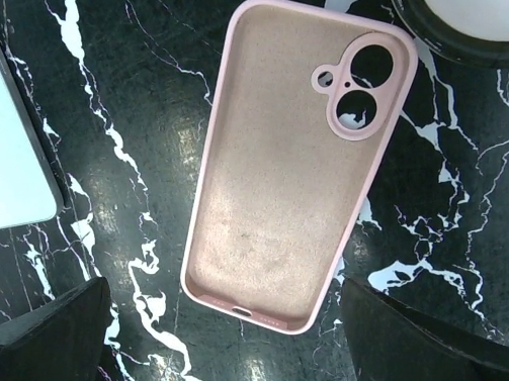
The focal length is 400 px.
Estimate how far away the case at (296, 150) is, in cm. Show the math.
Real size ≈ 15.1 cm
Endpoints: (253, 322), (331, 11)
Apparent size = √((331 - 253)² + (322 - 11)²) = 321 px
Distance from the camera = focal length × real size / apparent size = 400 × 15.1 / 321 = 18.8 cm
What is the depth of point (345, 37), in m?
0.157
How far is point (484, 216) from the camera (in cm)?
17.3
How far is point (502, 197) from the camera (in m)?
0.168
